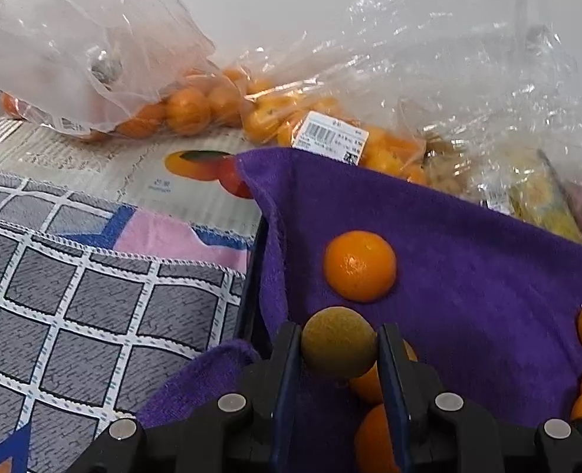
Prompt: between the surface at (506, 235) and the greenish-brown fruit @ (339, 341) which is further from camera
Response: The surface at (506, 235).

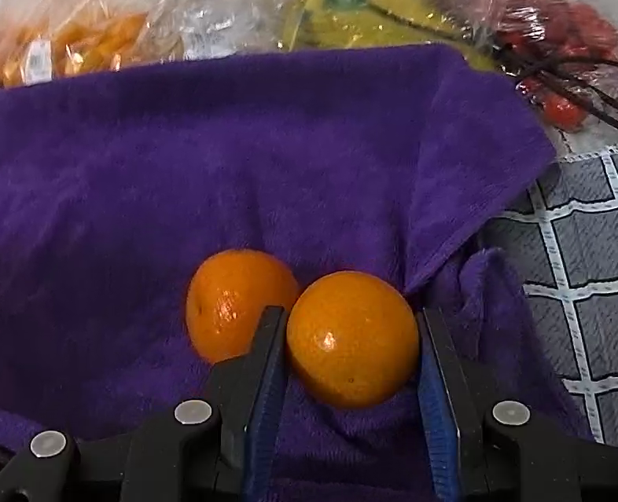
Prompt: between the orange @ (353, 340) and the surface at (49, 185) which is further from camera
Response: The surface at (49, 185).

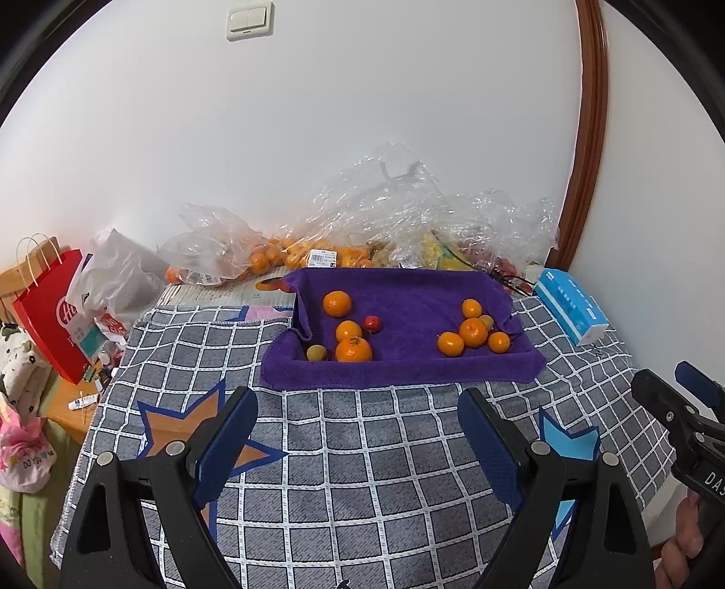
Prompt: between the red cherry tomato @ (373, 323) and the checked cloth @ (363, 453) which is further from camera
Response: The red cherry tomato.

